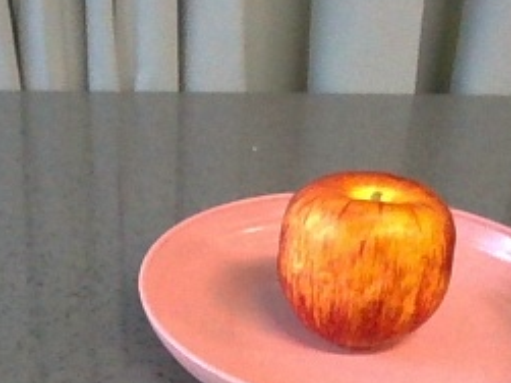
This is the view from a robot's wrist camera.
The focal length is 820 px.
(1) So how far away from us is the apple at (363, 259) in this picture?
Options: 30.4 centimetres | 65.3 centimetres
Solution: 30.4 centimetres
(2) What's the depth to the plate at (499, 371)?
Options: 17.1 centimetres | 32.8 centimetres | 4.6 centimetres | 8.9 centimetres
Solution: 32.8 centimetres
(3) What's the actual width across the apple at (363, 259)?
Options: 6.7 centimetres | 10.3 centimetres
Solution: 6.7 centimetres
